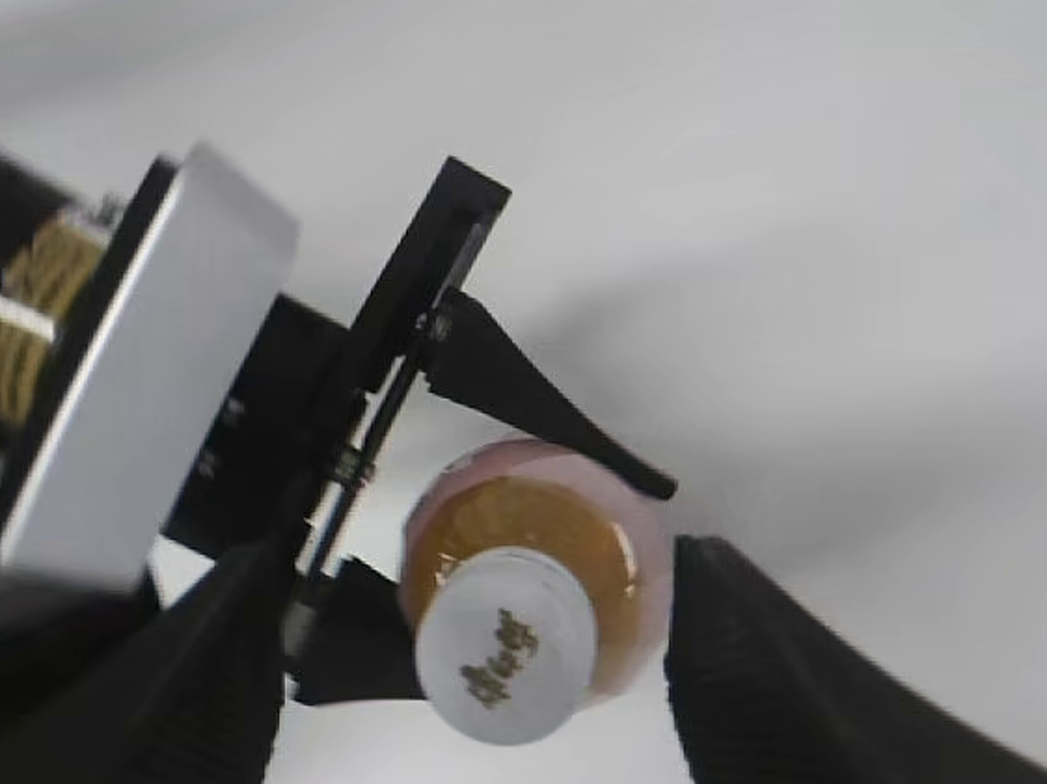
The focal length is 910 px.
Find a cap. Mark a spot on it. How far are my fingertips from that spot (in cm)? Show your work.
Where the fingertips would meet: at (478, 605), depth ≈ 12.1 cm
Cap: at (509, 632), depth ≈ 14.5 cm
Ahead = object depth - fingertip depth = 14.5 - 12.1 = 2.4 cm
Right of the fingertips ≈ 0.5 cm
Down from the fingertips ≈ 0.9 cm
Distance = sqrt(ahead^2 + right^2 + down^2) = sqrt(2.4^2 + 0.5^2 + 0.9^2) = 2.6 cm
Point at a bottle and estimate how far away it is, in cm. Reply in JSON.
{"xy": [539, 563], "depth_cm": 15.6}
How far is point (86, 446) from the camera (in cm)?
14.6
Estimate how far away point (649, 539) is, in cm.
20.1
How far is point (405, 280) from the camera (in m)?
0.218
